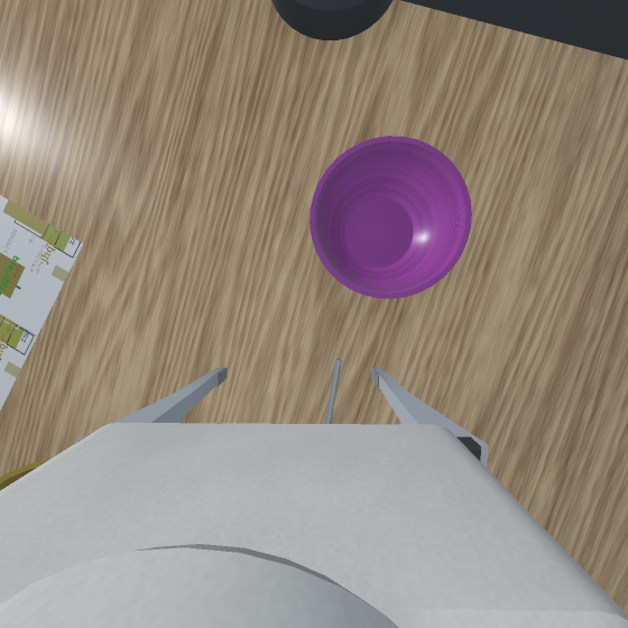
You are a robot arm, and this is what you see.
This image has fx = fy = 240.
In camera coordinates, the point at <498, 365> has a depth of 169 millimeters.
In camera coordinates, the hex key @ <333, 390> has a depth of 171 millimeters.
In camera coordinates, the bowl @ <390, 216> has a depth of 163 millimeters.
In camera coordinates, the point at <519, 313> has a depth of 166 millimeters.
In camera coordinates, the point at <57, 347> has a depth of 183 millimeters.
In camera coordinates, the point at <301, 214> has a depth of 170 millimeters.
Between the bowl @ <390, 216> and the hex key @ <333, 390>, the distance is 125 millimeters.
